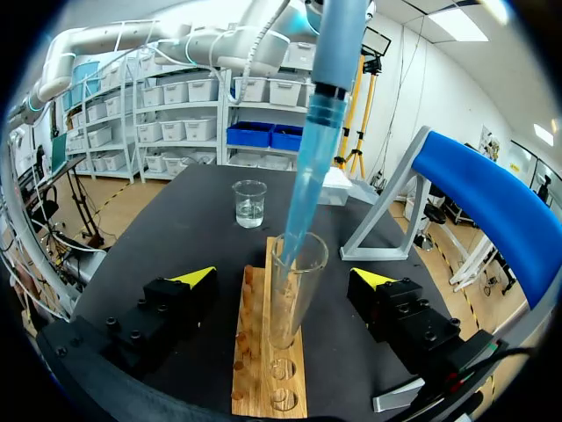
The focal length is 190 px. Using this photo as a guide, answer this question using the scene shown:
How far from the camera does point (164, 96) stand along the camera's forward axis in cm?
142.5

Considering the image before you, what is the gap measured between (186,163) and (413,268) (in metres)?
2.045

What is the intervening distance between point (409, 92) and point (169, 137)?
3.083 m

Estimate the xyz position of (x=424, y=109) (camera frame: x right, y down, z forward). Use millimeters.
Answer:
(2027, -1390, 1839)

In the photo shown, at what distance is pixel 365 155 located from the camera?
7.434ft

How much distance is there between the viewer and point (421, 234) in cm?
162.7

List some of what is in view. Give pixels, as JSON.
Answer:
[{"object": "test tube", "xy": [294, 291]}]

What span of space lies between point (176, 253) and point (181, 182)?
29.7cm

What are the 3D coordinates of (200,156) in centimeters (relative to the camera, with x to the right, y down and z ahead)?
(-94.9, -55.7, 189.1)

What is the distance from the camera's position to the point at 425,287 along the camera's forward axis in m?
0.271

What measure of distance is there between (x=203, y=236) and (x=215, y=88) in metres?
1.786

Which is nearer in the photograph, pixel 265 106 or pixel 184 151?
pixel 265 106

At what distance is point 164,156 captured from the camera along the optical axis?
71.29 inches

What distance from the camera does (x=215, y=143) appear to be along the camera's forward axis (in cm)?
169.3

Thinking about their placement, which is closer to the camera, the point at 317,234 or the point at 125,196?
the point at 317,234

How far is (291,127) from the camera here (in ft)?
6.675

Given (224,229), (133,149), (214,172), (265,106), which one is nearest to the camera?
(224,229)

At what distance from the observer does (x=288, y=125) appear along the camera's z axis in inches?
82.41
